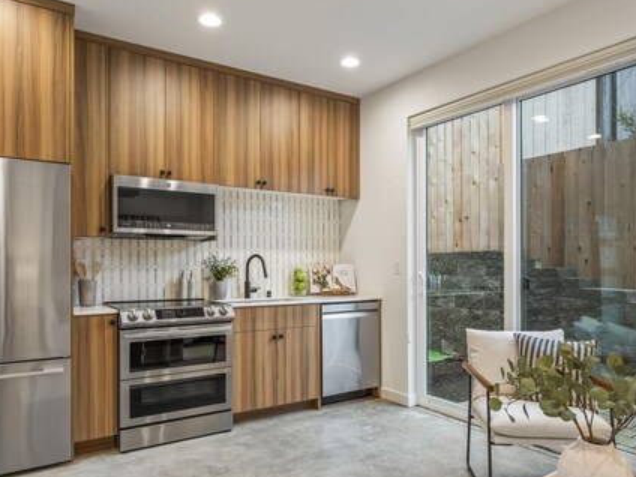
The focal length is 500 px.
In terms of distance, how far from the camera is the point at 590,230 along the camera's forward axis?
303 cm

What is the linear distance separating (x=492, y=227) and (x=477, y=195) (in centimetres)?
29

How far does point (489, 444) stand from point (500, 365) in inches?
22.2

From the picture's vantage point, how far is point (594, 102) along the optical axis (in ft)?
10.1

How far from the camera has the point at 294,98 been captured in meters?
4.44

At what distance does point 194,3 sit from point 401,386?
10.8 feet

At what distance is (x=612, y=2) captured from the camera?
2.83 metres

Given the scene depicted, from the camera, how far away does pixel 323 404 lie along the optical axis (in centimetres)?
420

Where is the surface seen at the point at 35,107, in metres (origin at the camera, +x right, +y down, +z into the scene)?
(-1.65, -0.77, 2.96)

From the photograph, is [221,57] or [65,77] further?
[221,57]

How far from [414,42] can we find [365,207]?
1580mm

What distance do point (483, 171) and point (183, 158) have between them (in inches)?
90.1

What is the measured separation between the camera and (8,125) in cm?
289

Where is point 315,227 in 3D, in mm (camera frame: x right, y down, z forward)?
(-17, -106, 4867)

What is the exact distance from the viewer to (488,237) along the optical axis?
368 cm

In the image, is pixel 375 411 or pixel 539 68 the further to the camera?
pixel 375 411

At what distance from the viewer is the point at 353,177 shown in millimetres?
4752

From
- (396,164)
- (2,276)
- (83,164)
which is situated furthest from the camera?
(396,164)

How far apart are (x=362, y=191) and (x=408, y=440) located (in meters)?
2.31

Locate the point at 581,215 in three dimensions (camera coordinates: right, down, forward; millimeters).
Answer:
(1657, -144, 3087)

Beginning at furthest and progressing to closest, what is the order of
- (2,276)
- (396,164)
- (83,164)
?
(396,164) → (83,164) → (2,276)

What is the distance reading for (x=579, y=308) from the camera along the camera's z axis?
3.06 meters
